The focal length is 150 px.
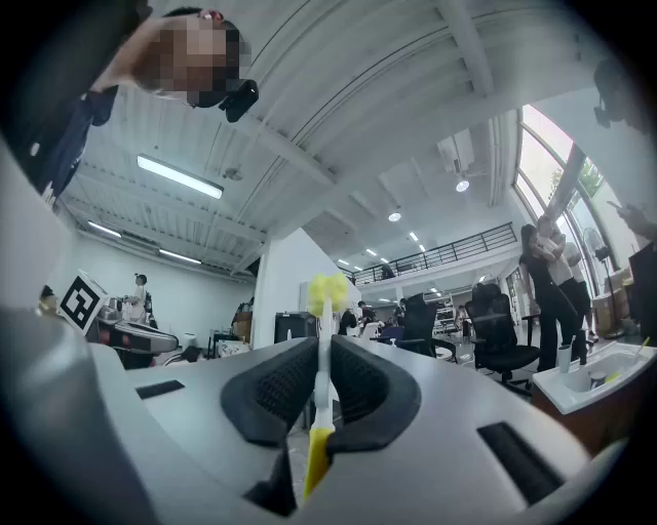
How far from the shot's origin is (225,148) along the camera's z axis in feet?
4.340

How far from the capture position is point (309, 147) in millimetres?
1448

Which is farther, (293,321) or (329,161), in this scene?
(293,321)

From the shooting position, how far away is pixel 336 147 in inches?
57.01

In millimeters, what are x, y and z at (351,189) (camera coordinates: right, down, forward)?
(284, -827, 1699)

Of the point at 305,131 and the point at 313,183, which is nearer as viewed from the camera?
the point at 305,131

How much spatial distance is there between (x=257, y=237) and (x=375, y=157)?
2.483 meters

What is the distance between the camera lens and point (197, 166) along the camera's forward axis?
1454 millimetres

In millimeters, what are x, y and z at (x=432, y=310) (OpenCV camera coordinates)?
(1019, 485, 1291)

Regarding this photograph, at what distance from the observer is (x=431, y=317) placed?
50.40 inches

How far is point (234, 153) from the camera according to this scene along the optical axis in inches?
55.17

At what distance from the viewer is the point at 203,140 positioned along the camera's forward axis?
1178 millimetres

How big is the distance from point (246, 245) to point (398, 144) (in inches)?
140.52

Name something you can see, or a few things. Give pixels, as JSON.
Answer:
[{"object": "handle", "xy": [323, 380]}]

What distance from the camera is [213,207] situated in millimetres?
2217

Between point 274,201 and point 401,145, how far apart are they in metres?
1.822

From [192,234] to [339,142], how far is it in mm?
3642

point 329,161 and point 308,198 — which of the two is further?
point 308,198
